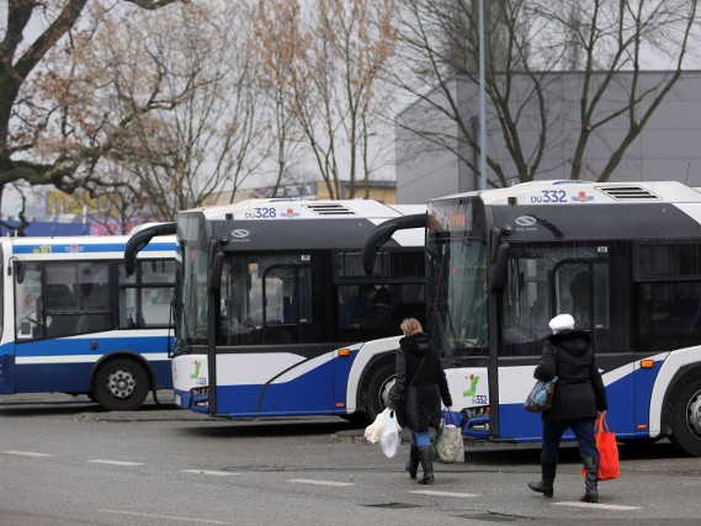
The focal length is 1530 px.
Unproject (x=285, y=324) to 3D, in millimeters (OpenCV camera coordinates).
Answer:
(-804, 758, 18846)

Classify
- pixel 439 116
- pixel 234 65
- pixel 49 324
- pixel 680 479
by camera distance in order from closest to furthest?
pixel 680 479
pixel 49 324
pixel 234 65
pixel 439 116

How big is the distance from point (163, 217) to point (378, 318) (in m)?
23.3

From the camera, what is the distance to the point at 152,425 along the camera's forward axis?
68.4ft

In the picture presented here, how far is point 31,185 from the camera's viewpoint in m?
40.9

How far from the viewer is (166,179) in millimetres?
38232

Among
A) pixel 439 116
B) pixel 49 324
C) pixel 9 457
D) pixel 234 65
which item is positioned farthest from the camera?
pixel 439 116

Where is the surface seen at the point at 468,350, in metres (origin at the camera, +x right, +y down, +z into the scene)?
(1.19, 0.88, 15.35)

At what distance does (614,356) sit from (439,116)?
93.3 feet

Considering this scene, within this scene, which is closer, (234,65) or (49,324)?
(49,324)

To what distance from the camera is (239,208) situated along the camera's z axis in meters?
18.9

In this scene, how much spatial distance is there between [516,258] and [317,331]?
168 inches

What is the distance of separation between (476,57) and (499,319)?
17.7 m

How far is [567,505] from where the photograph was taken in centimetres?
1210

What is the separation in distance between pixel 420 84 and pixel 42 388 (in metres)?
12.4

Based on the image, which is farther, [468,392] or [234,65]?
[234,65]

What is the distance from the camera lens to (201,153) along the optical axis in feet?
123

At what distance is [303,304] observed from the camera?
1895cm

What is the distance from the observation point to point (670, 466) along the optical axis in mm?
15069

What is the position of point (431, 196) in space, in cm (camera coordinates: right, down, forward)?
(258, -211, 4856)

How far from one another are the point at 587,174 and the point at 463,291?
28.0 m

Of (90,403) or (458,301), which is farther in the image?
(90,403)

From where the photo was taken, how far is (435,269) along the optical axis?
52.7 feet
